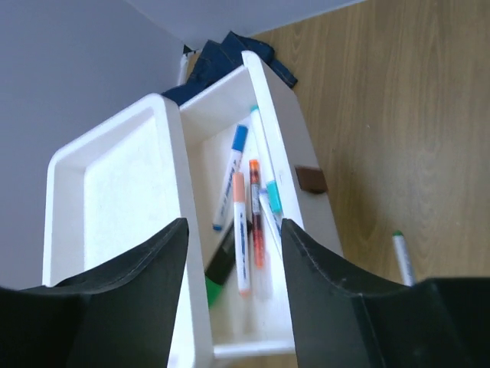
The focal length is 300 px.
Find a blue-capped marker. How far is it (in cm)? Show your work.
Pixel: (242, 130)
Edges: (217, 231), (243, 125)
Apparent span = √((243 - 217)² + (231 - 125)²) = 109 px
Physical span ≈ 12.2 cm
Distance = focal length × physical span / apparent span = 300 × 12.2 / 109 = 33.6 cm
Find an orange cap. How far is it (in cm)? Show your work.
Pixel: (239, 182)
Edges: (238, 172), (238, 202)
Apparent span = 202 - 172 = 30 px
Physical span ≈ 3.3 cm
Distance = focal length × physical span / apparent span = 300 × 3.3 / 30 = 33.0 cm
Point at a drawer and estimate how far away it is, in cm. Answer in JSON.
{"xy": [145, 169], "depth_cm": 31.7}
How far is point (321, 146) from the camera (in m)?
0.46
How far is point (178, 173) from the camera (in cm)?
27.7
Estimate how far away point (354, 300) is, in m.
0.05
